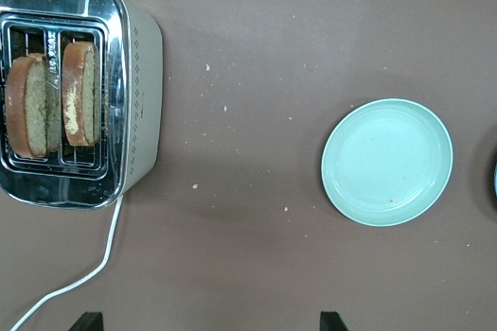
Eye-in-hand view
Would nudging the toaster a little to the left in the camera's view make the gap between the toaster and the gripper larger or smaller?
larger

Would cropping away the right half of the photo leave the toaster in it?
yes

